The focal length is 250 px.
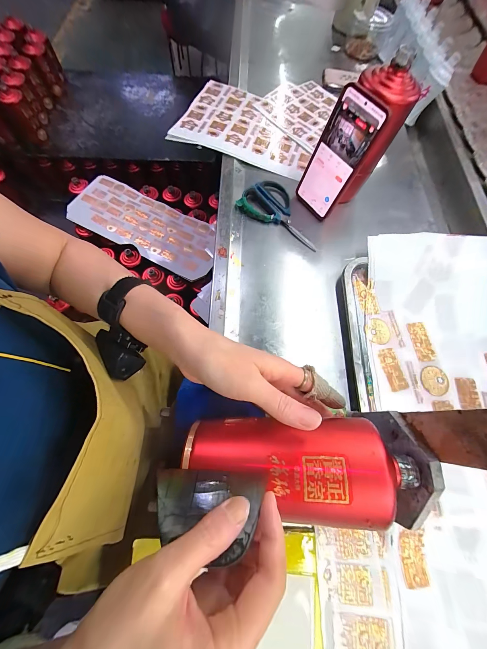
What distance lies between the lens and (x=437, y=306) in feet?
1.313

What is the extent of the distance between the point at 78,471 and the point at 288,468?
0.143 metres

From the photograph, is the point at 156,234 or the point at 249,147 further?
the point at 156,234

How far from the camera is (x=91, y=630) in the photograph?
0.436 feet

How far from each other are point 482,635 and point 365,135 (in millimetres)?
600

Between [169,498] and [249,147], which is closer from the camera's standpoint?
[169,498]

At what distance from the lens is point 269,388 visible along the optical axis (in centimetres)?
19.8

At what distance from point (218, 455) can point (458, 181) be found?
2.392 feet

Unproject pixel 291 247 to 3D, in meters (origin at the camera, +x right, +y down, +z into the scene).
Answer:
(0.083, -0.134, 0.435)

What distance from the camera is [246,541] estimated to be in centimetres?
16.7

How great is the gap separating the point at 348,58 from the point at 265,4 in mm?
296

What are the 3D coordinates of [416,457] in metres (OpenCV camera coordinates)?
(0.148, 0.114, 0.215)

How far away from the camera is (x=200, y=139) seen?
496 mm

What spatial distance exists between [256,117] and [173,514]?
0.698 m

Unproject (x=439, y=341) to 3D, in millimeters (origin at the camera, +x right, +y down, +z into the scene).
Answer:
(300, 26, 385)

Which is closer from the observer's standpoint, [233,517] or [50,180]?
[233,517]

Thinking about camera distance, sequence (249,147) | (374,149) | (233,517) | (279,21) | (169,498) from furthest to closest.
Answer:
(279,21)
(249,147)
(374,149)
(169,498)
(233,517)

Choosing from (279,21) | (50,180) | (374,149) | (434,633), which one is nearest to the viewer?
(434,633)

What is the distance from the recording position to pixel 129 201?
0.946 metres

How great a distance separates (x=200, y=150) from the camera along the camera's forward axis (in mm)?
990

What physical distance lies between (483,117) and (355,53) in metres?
0.434

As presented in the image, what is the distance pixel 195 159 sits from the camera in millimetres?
1032

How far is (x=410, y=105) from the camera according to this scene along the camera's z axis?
0.349 m
